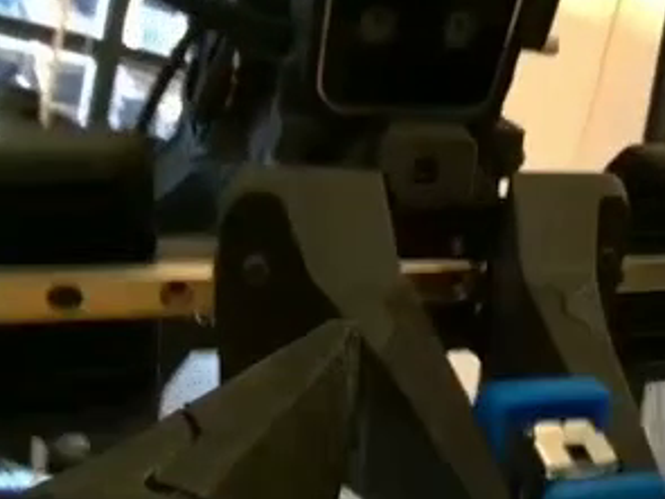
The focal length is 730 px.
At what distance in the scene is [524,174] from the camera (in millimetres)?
155

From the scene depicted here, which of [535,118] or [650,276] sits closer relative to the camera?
[650,276]

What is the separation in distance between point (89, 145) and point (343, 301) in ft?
0.202

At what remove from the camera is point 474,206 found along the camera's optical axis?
0.174m

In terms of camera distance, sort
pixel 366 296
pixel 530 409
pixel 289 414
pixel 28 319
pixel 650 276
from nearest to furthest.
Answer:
pixel 289 414 → pixel 530 409 → pixel 366 296 → pixel 28 319 → pixel 650 276

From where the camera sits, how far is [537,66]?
3.272 meters

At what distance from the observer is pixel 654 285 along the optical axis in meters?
0.182

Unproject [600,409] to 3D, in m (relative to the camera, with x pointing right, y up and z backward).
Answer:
(0.038, -0.023, -0.099)

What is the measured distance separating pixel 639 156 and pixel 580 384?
3.61 inches

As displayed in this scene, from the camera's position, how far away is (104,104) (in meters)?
3.178

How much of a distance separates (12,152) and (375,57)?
3.06 inches

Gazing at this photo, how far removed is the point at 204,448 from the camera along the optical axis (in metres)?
0.070

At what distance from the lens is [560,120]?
329.6cm

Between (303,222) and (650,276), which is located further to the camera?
(650,276)

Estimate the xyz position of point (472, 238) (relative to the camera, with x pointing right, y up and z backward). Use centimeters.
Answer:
(3.4, 0.3, -17.6)

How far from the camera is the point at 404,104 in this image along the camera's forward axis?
18.0cm

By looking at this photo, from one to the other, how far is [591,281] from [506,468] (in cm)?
5.6

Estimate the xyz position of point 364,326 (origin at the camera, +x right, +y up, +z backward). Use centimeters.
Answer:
(0.6, -1.3, -12.6)

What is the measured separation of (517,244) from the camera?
0.475 feet

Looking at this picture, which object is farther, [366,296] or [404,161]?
[404,161]

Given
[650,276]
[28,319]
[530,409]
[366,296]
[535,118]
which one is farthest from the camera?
[535,118]
